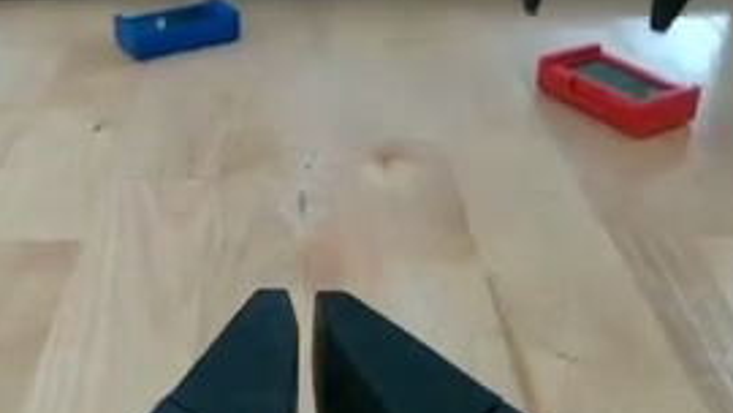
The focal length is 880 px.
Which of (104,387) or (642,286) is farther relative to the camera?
(642,286)

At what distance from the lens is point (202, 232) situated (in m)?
0.317

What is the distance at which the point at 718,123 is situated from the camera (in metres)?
0.406

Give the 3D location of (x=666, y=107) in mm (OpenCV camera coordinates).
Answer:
(122, -42, 390)

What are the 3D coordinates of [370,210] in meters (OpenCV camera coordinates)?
(0.000, 0.001, 0.334)

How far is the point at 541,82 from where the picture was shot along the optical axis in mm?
426

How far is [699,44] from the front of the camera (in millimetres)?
485

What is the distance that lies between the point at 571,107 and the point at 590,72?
0.067ft

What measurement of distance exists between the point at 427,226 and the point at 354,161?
5.3 centimetres

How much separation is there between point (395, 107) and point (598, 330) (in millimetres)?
164

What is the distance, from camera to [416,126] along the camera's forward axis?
39.6cm

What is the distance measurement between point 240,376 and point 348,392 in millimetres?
12

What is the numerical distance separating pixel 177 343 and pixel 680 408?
0.462 feet

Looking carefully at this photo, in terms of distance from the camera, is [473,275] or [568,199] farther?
[568,199]

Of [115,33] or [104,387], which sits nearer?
[104,387]

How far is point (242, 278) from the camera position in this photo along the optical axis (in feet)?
0.968

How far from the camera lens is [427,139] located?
0.383m

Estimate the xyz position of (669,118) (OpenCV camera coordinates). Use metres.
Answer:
(0.124, -0.038, 0.394)

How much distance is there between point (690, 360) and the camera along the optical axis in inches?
10.70

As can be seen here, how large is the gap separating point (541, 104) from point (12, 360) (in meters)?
0.264

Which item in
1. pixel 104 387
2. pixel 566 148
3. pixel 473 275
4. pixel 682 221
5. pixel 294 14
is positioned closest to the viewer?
pixel 104 387

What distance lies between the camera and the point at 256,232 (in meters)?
0.318

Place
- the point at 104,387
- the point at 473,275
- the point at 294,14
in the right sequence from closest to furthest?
1. the point at 104,387
2. the point at 473,275
3. the point at 294,14
